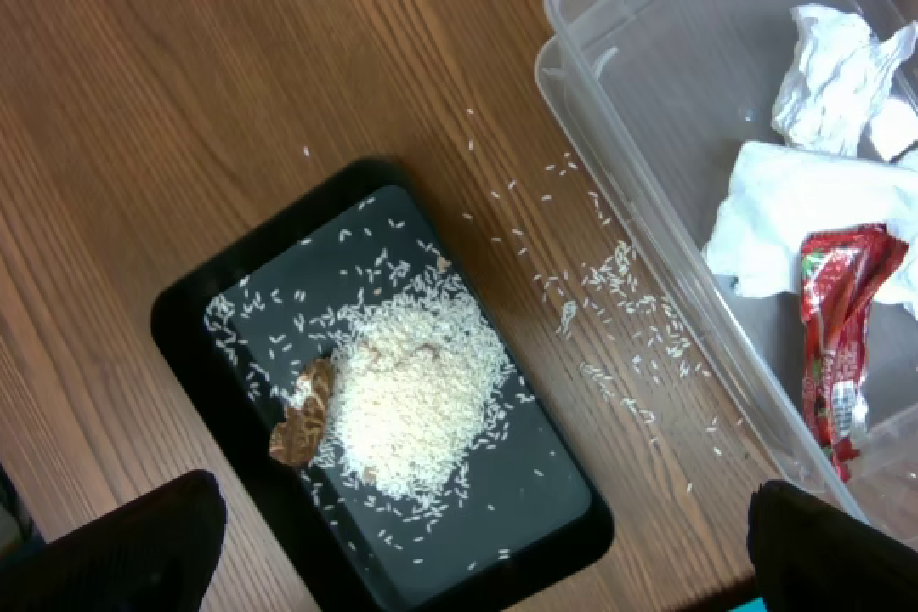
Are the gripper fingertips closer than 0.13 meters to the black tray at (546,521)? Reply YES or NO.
NO.

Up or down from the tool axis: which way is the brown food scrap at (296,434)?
Down.

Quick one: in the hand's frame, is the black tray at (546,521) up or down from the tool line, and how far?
0.211 meters down.

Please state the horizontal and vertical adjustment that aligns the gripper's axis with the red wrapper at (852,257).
0.195 meters right, then 0.033 meters down.

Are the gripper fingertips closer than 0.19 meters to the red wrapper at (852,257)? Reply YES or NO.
NO.

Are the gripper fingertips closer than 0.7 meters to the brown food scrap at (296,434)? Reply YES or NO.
YES.

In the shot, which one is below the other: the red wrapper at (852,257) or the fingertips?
The fingertips.

